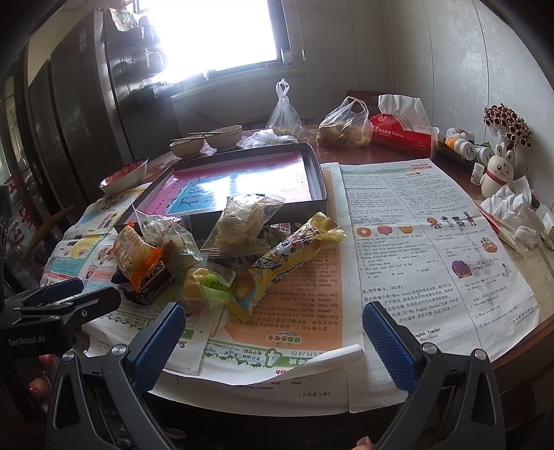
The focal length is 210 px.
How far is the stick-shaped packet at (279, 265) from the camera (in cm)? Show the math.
Real span ≈ 11.6 cm
Endpoints: (229, 309), (332, 220)
Span in pixels = √((332 - 229)² + (309 - 220)²) = 136 px
Depth = focal length × real span / span in pixels = 210 × 11.6 / 136 = 17.9 cm
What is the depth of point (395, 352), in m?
0.069
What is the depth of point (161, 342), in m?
0.078
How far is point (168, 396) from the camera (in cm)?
12.0
